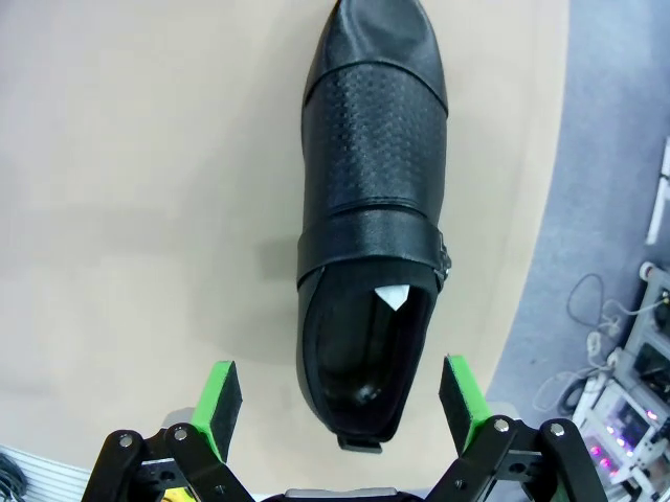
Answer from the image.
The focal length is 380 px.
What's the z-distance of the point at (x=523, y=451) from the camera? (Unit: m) The depth is 0.087 m.
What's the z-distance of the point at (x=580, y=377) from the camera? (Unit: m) The depth is 1.661 m.
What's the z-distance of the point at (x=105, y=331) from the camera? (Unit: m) The depth is 0.259 m.
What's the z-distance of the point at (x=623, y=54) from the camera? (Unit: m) The depth is 1.084 m.
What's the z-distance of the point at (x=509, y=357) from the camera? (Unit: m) The depth is 1.515 m.
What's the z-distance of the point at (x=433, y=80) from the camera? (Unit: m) The depth is 0.192 m.
